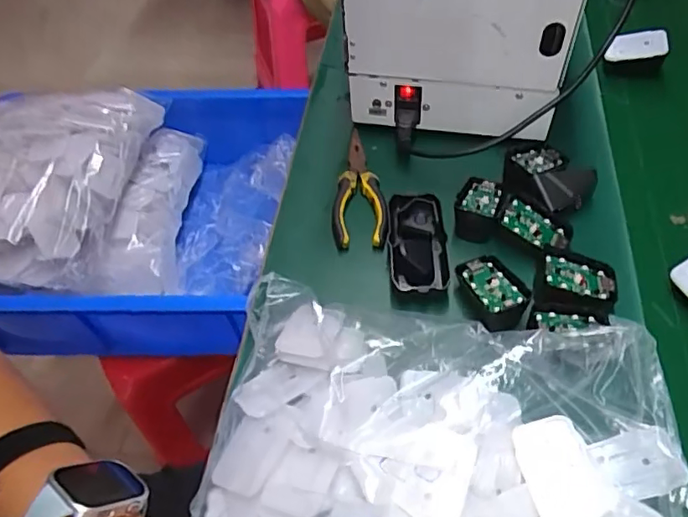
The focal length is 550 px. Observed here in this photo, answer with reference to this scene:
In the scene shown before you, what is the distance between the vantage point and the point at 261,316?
1.518ft

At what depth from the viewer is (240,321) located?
69.1 cm

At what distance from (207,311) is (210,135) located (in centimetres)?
37.1

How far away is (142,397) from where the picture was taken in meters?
0.768

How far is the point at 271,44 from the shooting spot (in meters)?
1.541

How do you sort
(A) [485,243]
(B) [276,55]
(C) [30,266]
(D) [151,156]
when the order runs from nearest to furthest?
(A) [485,243]
(C) [30,266]
(D) [151,156]
(B) [276,55]

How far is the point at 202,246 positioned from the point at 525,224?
521 millimetres

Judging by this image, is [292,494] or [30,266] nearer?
[292,494]

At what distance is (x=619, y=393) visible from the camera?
39.5 cm

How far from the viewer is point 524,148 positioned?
1.835 feet

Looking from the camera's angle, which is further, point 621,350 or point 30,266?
point 30,266

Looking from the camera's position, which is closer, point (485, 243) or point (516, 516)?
point (516, 516)

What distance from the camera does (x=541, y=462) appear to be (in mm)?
377

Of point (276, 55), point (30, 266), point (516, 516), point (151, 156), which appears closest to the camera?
point (516, 516)

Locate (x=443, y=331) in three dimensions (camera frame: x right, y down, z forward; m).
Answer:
(0.081, 0.060, 0.445)

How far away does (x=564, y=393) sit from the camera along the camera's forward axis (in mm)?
417

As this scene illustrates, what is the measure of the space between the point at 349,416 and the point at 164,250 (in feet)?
1.609

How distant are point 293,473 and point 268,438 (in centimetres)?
3.3

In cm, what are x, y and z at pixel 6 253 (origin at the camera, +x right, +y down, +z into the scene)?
(-39.6, -0.6, 67.5)

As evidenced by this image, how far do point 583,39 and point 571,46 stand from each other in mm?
11

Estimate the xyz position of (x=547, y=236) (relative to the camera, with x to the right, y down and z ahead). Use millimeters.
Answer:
(189, -21, 502)

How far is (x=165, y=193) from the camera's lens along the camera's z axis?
83.6cm

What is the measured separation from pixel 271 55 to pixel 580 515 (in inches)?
58.08
